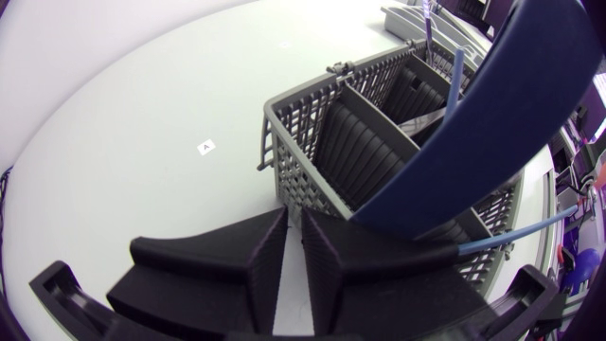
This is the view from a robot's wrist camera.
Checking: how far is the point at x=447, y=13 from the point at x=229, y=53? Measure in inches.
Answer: 50.7 in
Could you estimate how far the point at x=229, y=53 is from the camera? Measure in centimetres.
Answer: 32.3 cm
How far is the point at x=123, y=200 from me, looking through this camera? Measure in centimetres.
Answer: 18.1 cm
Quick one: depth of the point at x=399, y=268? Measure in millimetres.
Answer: 37 mm
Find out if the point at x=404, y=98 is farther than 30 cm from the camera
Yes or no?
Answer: No
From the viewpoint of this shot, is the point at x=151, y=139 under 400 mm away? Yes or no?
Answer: Yes
